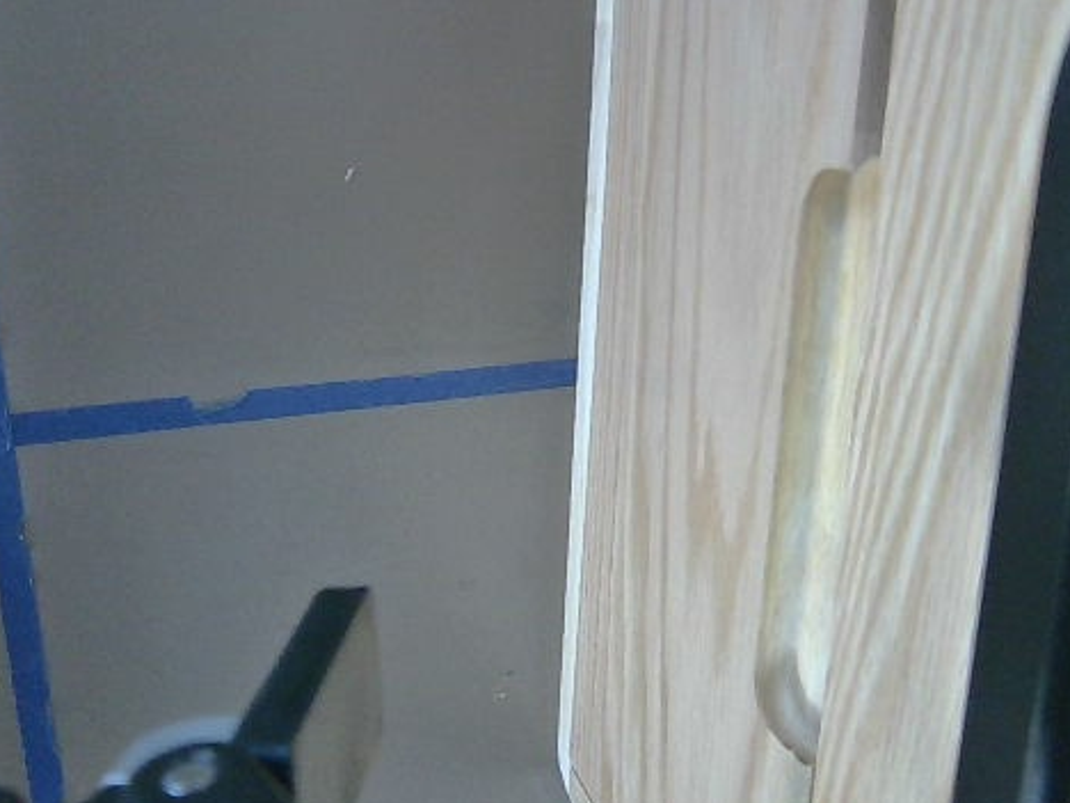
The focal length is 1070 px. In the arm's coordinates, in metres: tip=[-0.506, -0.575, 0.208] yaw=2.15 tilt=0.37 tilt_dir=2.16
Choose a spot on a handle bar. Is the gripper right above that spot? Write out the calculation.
Handle bar: pixel (1059, 383)
Where the gripper would land: (438, 357)
Offset right in the image ~ 0.023 m
Offset up in the image ~ 0.043 m, ignoring height (the point only appears below the landing spot because of the viewpoint)
Image right, in the arm's axes = (cos(yaw), sin(yaw)) = (cos(2.15), sin(2.15)) = (-0.547, 0.837)
Image up, in the arm's axes = (-sin(yaw), cos(yaw)) = (-0.837, -0.547)
Move = offset right * image right + offset up * image up = 0.023 * (-0.547, 0.837) + 0.043 * (-0.837, -0.547) = (-0.049, -0.004) m
Goal = tip + move = (-0.506, -0.575) + (-0.049, -0.004) = (-0.555, -0.579) m
Length of the move = sqrt((-0.049)**2 + (-0.004)**2) = 0.049 m
Lined up (within 0.02 m)? 0.049 >= 0.02, so no
